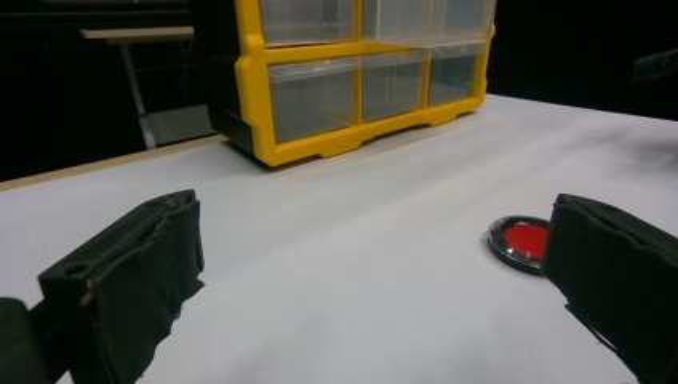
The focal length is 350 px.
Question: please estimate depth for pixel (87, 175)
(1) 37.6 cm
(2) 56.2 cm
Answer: (1)

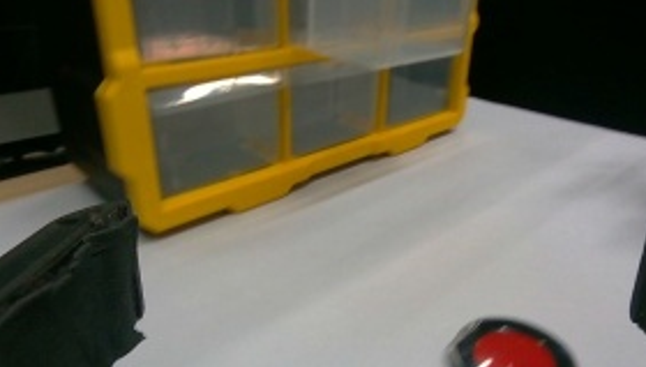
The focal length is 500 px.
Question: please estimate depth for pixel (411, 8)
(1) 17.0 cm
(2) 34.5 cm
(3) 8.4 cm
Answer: (2)

